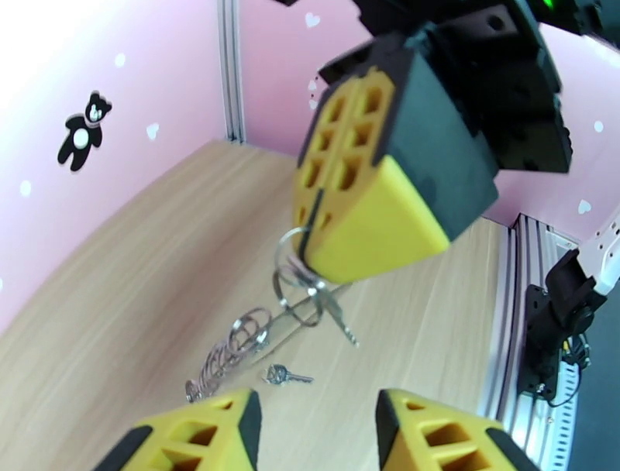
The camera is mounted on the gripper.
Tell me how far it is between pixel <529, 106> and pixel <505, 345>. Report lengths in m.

As the crow flies, pixel <529, 106> to pixel <505, 345> is 0.403 m.

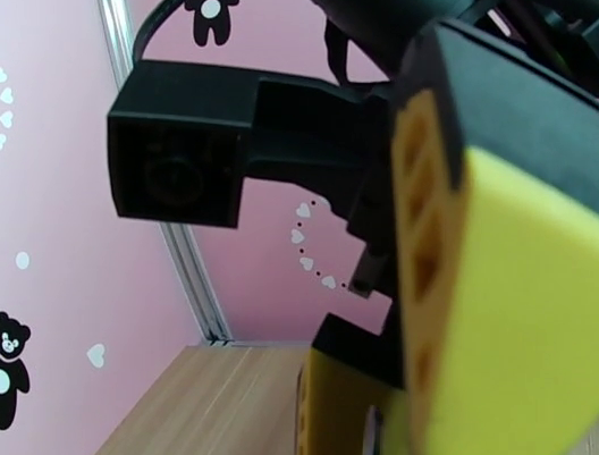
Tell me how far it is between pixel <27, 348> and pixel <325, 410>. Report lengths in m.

As the crow flies, pixel <27, 348> to pixel <325, 410> is 0.563 m.

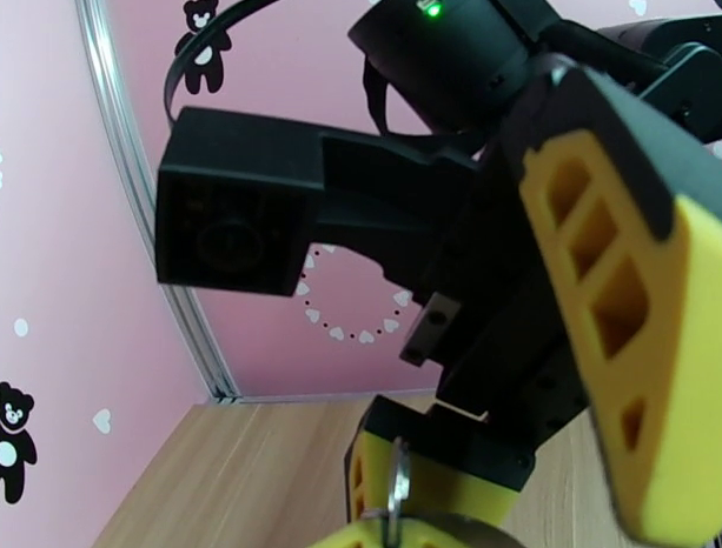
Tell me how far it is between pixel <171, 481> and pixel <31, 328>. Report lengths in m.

As the crow flies, pixel <171, 481> to pixel <31, 328> is 0.288 m.

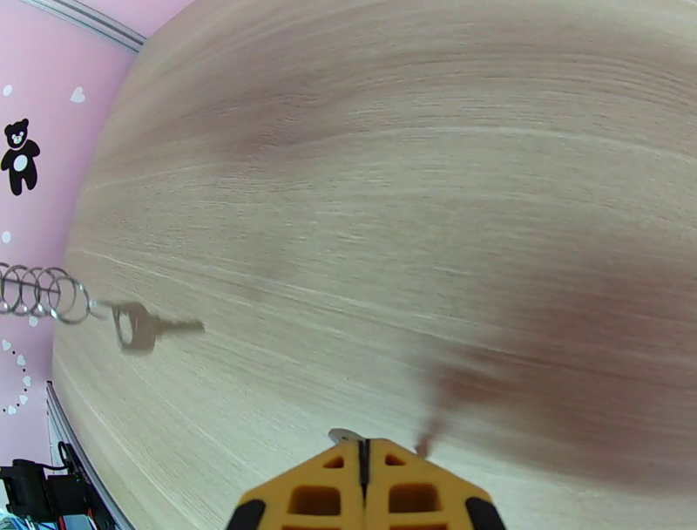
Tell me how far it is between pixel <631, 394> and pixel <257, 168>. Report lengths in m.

As the crow flies, pixel <631, 394> to pixel <257, 168> is 0.226 m.

